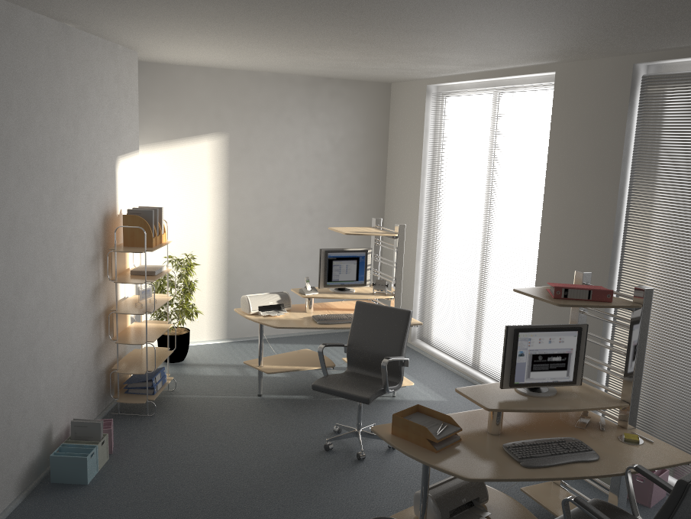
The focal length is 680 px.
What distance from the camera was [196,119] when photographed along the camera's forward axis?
7150mm

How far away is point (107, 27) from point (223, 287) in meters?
3.49

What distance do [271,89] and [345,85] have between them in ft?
2.93

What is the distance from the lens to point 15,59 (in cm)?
400

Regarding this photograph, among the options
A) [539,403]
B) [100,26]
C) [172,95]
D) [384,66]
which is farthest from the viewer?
[172,95]

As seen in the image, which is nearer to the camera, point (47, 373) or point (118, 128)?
point (47, 373)

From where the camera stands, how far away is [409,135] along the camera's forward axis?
768 cm

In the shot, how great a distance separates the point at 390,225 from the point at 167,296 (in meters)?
3.11

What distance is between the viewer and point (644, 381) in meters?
4.90

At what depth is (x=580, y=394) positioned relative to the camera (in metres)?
3.98

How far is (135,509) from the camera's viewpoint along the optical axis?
419 centimetres

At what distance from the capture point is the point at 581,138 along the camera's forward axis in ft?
17.4

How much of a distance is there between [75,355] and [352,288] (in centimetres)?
261

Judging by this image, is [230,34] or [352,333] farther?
[352,333]

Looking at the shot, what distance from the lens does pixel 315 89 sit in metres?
7.64

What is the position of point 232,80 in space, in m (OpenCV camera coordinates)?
(-1.20, -1.90, 7.24)

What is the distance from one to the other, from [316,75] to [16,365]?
457cm

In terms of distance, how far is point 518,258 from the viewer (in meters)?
6.32

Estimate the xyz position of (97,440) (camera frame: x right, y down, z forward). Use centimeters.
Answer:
(-172, 126, 470)

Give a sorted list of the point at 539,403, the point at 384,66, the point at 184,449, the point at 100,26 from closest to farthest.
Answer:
1. the point at 539,403
2. the point at 100,26
3. the point at 184,449
4. the point at 384,66

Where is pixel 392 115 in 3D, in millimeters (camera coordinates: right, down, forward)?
(552, -1698, 8038)

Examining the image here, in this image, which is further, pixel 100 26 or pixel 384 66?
pixel 384 66

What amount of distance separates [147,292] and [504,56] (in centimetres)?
347
